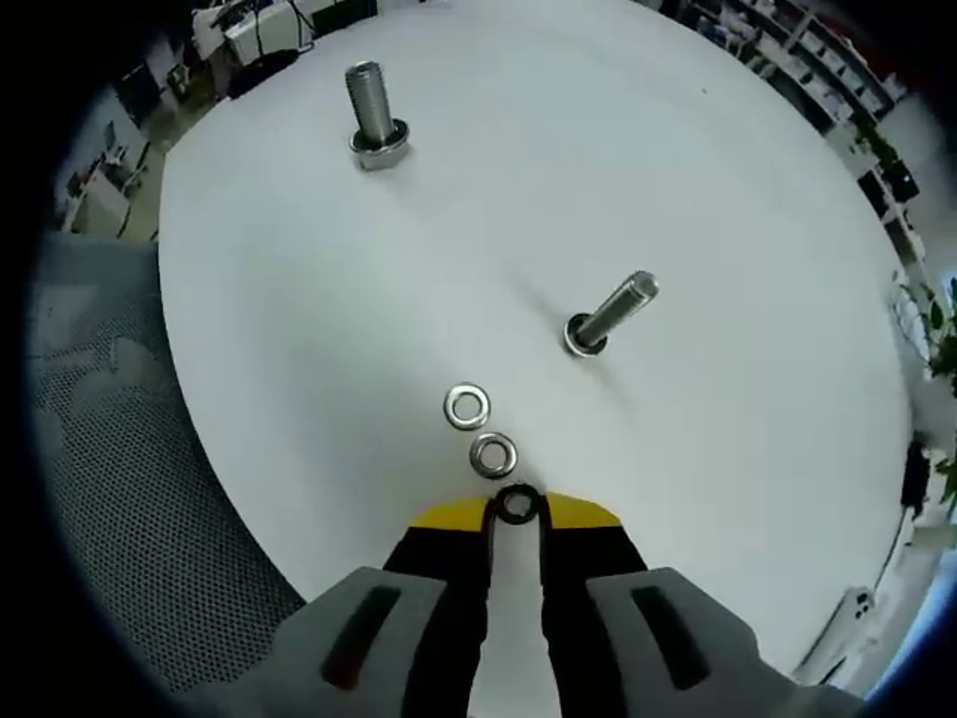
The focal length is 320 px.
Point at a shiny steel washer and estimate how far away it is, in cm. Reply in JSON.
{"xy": [464, 389], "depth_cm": 13.0}
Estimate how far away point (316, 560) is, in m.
0.106
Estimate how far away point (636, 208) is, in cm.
16.1
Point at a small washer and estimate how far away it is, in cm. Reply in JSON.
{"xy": [519, 489], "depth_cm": 11.9}
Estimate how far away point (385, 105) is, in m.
0.122
